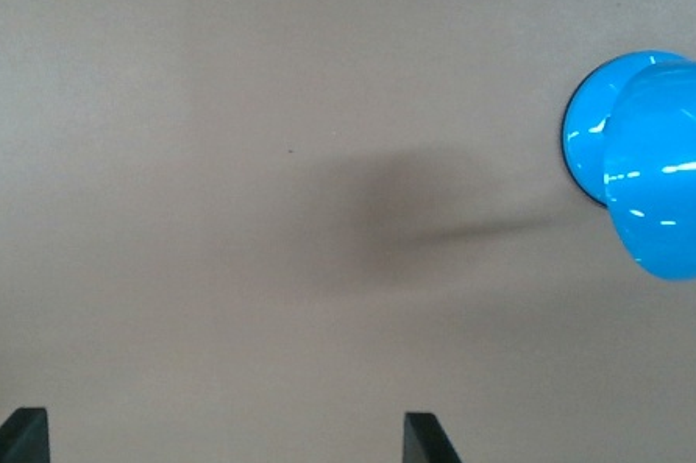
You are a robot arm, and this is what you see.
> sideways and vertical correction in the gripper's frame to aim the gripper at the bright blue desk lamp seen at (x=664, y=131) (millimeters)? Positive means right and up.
(210, 80)
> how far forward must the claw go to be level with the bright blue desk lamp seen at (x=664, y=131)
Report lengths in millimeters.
145
